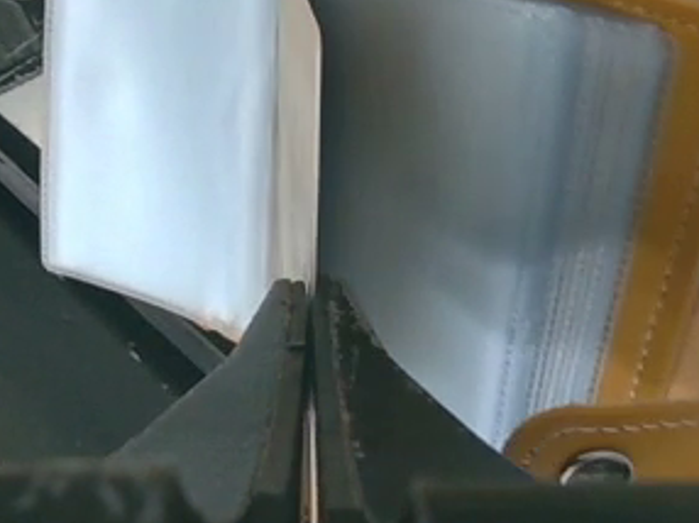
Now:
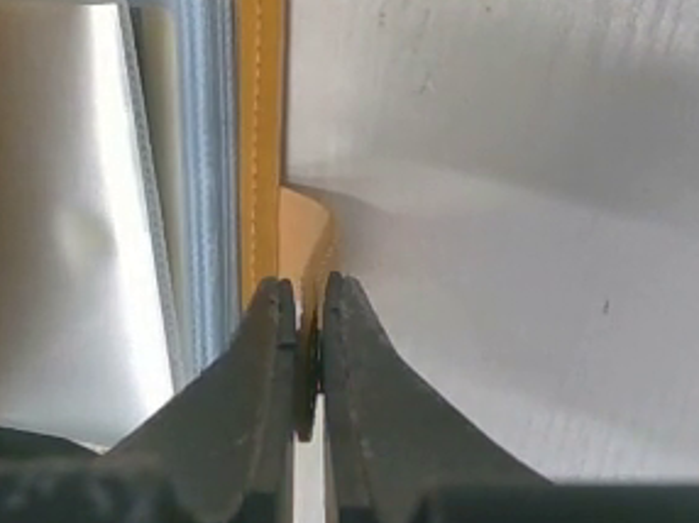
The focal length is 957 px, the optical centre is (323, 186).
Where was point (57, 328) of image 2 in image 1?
hidden
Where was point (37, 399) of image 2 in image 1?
hidden
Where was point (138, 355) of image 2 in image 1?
hidden
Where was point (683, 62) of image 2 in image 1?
out of view
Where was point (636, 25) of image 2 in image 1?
out of view
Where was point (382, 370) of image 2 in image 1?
on the gripper
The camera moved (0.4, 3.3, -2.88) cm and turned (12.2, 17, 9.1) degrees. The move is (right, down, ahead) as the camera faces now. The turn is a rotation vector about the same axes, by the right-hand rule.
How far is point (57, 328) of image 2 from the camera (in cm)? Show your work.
Same point in image 1: hidden, so can't triangulate
Depth by eye ~ 18.8 cm
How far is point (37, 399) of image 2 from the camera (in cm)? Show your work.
Same point in image 1: hidden, so can't triangulate
Depth by eye ~ 19.7 cm
